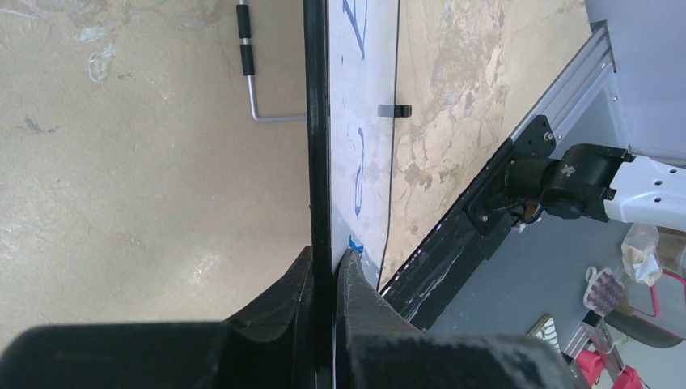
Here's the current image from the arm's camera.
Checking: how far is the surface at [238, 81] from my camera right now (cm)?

About 31.1 centimeters from the camera.

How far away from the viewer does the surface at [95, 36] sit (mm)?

Somewhere near 255 millimeters.

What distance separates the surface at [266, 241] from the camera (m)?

I'd say 0.359 meters.

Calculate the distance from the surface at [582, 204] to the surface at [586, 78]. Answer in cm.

The distance is about 29.0 centimeters.

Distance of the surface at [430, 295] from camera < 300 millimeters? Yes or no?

no

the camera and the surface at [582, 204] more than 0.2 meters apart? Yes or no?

yes

